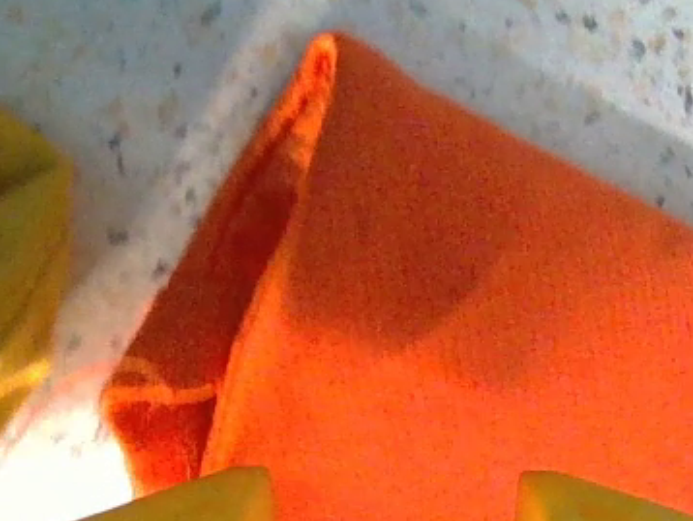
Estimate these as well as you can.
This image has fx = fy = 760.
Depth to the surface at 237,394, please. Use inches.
I'd estimate 4.2 inches.

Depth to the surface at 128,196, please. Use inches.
I'd estimate 3.8 inches.

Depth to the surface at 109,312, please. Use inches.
I'd estimate 4.0 inches.

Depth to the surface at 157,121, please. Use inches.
I'd estimate 3.7 inches.

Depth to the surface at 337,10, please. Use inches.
I'd estimate 3.8 inches.

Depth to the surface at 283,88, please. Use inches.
I'd estimate 3.9 inches.

